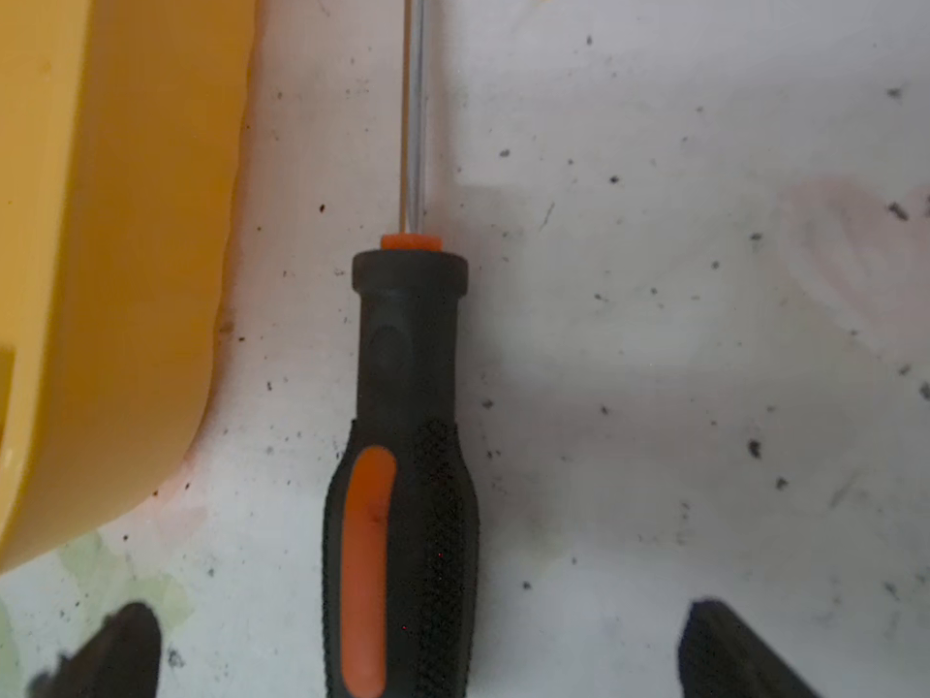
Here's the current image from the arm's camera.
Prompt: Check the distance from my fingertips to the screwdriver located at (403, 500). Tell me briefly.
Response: The screwdriver located at (403, 500) lies roughly 2.8 centimetres from the fingertips.

